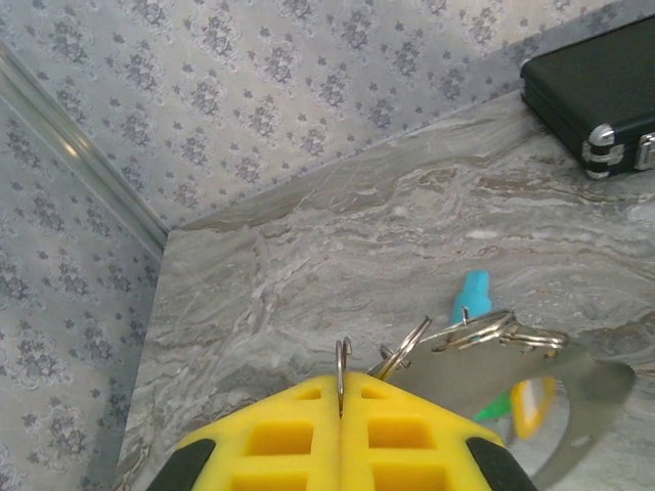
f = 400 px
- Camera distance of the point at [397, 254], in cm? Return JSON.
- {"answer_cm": 46.4}
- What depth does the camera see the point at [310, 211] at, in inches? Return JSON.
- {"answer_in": 22.8}
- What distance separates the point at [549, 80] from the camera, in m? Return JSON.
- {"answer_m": 0.477}
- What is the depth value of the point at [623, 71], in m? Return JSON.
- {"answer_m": 0.439}
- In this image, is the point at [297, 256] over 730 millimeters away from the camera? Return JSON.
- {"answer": false}
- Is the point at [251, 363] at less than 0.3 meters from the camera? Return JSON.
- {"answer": false}
